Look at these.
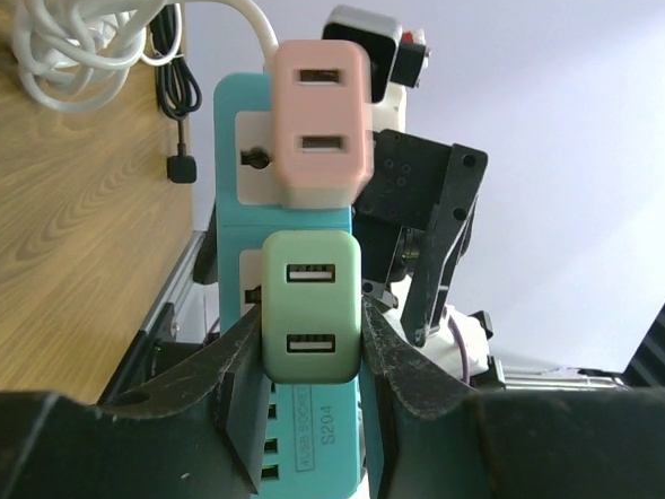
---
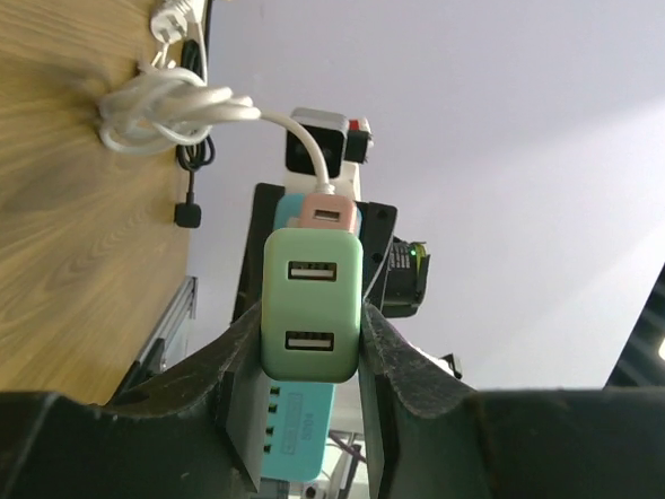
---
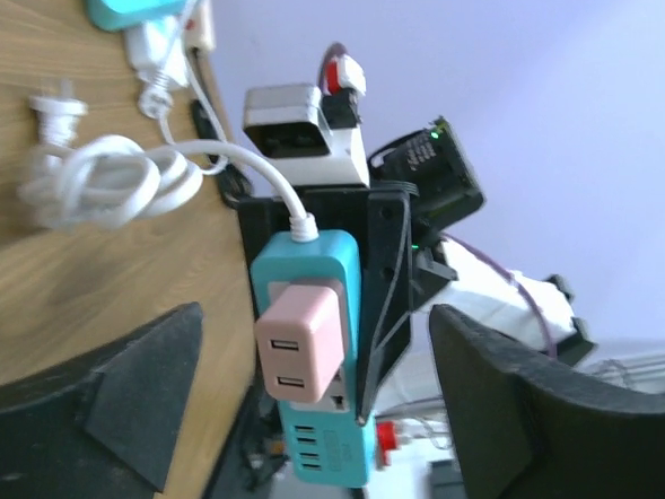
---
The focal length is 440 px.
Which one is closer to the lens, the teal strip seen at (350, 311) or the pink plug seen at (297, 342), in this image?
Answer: the pink plug
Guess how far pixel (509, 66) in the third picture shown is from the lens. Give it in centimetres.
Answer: I'd estimate 74.0 cm.
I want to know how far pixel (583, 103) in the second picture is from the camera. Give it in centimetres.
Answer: Roughly 79.4 cm.
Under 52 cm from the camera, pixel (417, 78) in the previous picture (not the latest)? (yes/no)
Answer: no
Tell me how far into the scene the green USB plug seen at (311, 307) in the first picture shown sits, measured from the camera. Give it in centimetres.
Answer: It's about 11.2 cm away.
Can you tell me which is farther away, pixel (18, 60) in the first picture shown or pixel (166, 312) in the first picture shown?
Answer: Pixel (166, 312) in the first picture shown, it's more distant.
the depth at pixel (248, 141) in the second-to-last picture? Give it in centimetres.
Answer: I'd estimate 77.4 cm.
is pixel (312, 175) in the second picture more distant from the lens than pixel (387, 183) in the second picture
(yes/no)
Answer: no
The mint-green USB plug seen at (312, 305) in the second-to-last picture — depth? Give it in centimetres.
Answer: Close to 11.1 cm.
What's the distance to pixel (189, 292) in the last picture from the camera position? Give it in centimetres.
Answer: Estimated at 51.1 cm.
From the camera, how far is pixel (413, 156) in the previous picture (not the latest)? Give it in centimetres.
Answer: Approximately 81.0 cm.
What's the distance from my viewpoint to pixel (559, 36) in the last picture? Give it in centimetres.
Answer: It's 71.7 cm away.
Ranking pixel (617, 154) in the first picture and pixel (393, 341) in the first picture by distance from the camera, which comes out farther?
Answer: Pixel (617, 154) in the first picture is the more distant one.
